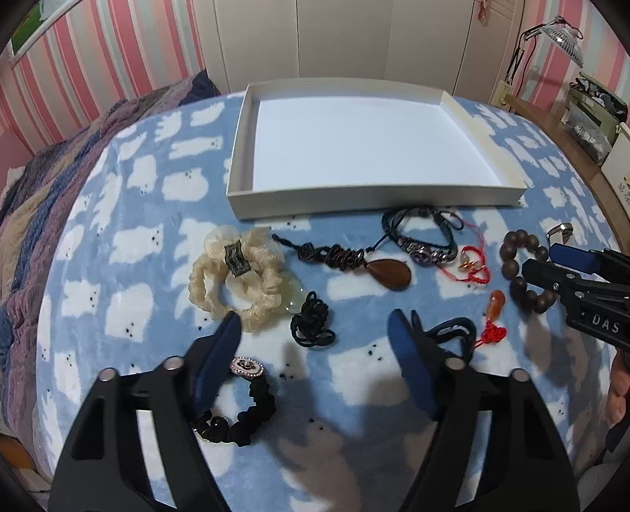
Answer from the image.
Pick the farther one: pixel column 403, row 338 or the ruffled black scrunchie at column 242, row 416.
the ruffled black scrunchie at column 242, row 416
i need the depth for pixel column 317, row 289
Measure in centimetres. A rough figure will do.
19 centimetres
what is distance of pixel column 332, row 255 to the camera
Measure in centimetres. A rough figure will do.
19 centimetres
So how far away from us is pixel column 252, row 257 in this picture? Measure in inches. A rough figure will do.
7 inches
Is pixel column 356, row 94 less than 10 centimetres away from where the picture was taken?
nope
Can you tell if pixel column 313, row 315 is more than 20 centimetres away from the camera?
nope
